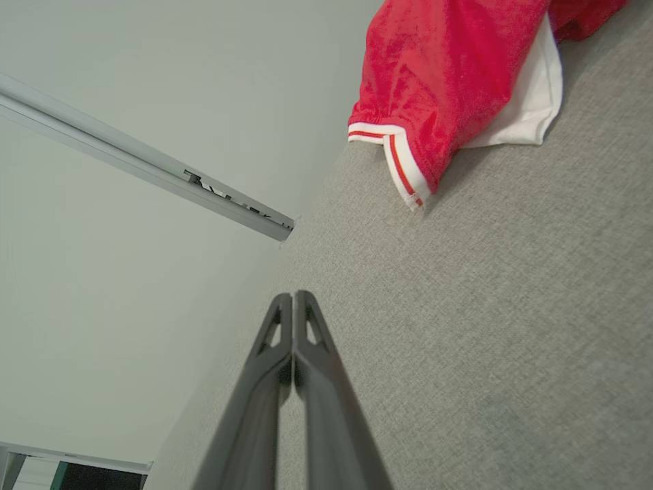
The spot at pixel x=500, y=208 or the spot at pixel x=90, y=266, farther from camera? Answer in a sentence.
Of the spot at pixel x=500, y=208 and the spot at pixel x=90, y=266, the more distant from the viewpoint is the spot at pixel x=90, y=266.
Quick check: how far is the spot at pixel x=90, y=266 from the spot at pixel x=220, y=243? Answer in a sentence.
From the spot at pixel x=90, y=266 to the spot at pixel x=220, y=243 it is 301 millimeters.
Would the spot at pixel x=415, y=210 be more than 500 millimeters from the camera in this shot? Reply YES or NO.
NO
